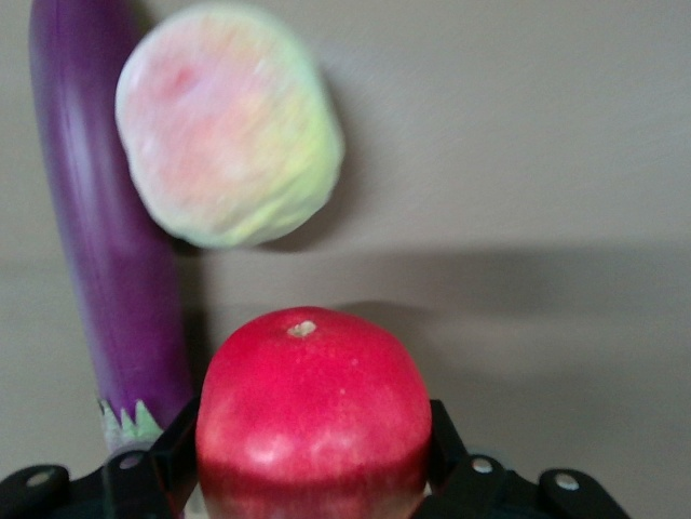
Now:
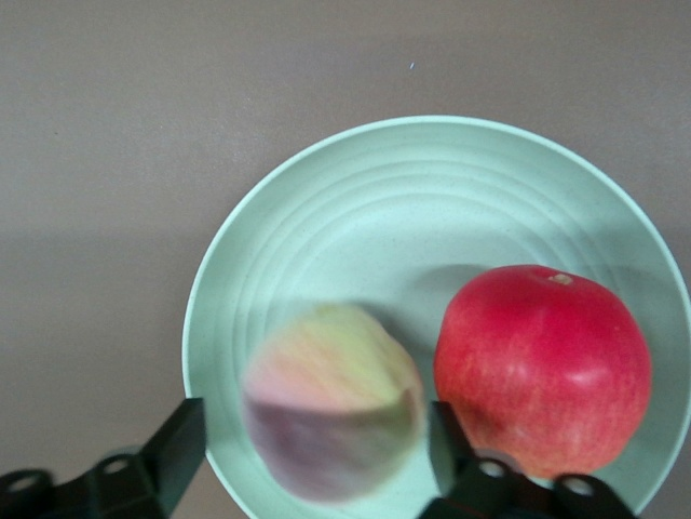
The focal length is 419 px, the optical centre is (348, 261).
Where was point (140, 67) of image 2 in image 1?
out of view
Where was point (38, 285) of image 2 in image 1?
[548, 100]
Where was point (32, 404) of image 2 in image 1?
[516, 276]
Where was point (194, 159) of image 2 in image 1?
out of view
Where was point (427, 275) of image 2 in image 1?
out of view
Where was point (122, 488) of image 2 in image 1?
on the gripper
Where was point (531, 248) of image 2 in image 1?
out of view
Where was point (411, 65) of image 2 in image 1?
out of view
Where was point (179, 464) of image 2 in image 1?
on the gripper
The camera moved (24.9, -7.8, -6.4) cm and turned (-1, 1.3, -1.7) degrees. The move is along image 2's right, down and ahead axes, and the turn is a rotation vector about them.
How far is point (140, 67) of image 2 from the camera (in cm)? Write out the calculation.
Match in image 1: out of view, so can't triangulate
Depth by eye ~ 20.6 cm
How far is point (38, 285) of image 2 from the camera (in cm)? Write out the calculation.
Match in image 1: (548, 100)
Lens distortion: small
Corrected for the turn = (548, 100) rotated by (1, -1.3, 1.7) degrees = (543, 99)
Shift in x = 543 - 38 = 505 px
Pixels from centre = 543 - 348 = 195 px
Depth = (focal length * move right - pixels from centre * move ahead) / shift = (419 * 24.9 - 195 * (-6.4)) / 505 = (10433.1 - (-1248)) / 505 = 11681.1 / 505 = 23.1 cm
